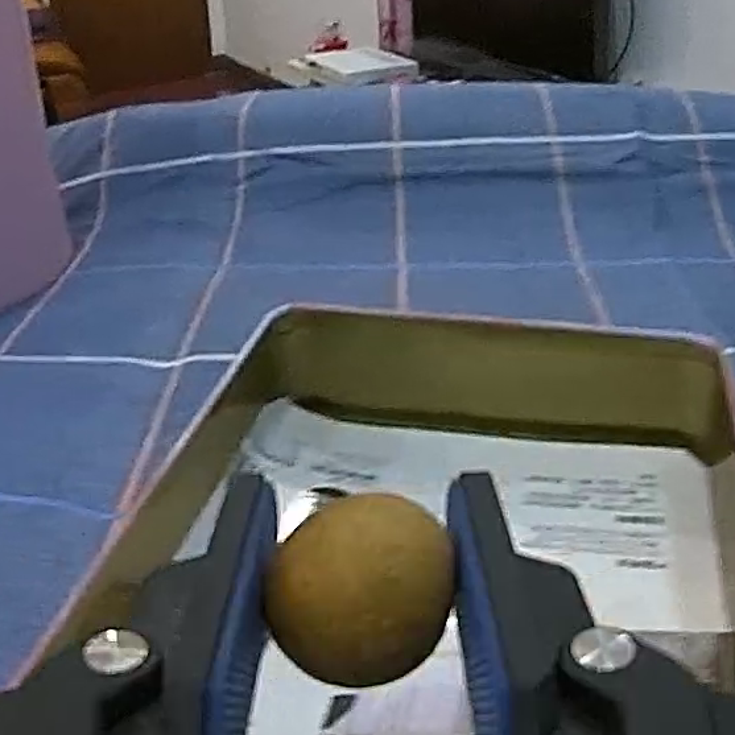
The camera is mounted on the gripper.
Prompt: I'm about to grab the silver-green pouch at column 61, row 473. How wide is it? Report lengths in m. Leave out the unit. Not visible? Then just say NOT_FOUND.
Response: NOT_FOUND

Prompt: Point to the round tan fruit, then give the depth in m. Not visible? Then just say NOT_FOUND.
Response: column 360, row 590, 0.094 m

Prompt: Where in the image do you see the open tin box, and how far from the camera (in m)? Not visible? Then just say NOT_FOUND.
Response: column 503, row 346, 0.257 m

